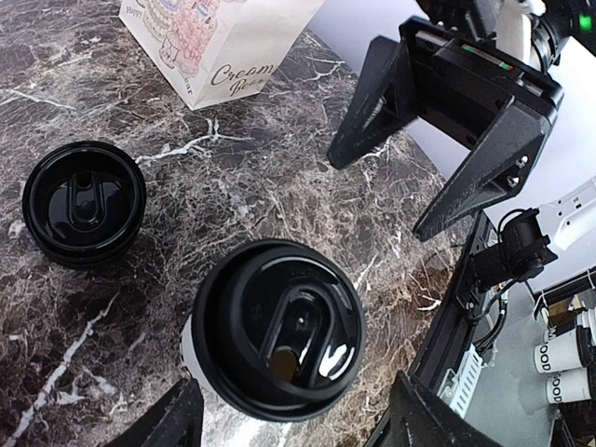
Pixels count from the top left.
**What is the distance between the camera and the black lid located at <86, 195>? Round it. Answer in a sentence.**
In this image, the depth of the black lid located at <86, 195> is roughly 20 cm.

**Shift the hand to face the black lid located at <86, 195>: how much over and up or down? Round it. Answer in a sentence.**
The alignment correction needed for the black lid located at <86, 195> in the gripper frame is 15 cm left and 3 cm up.

